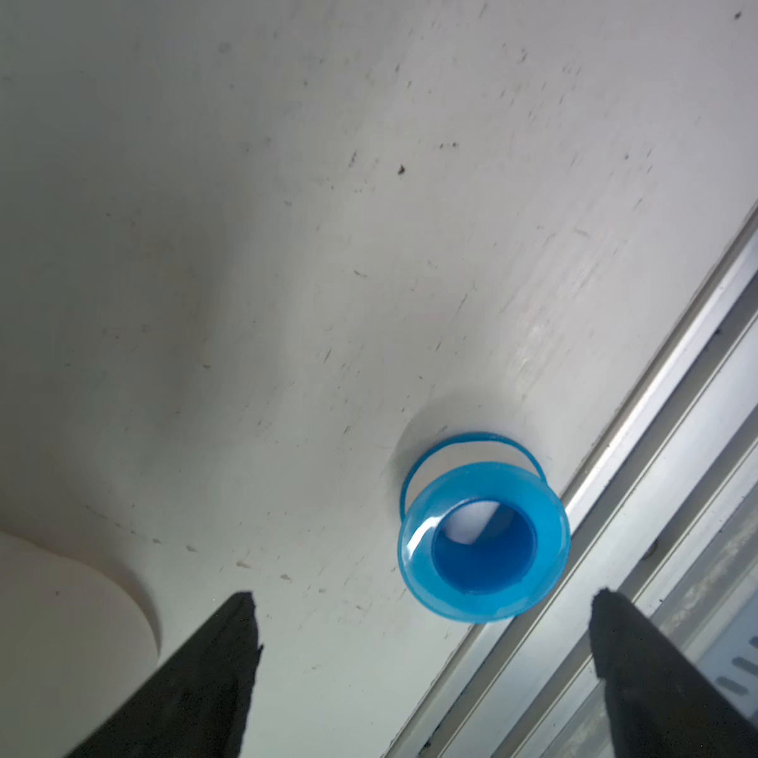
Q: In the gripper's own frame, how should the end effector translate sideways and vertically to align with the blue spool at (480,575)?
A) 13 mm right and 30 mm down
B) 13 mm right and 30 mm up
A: A
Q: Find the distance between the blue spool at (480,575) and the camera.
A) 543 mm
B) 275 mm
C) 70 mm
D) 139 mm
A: D
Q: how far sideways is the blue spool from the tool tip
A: 13 mm right.
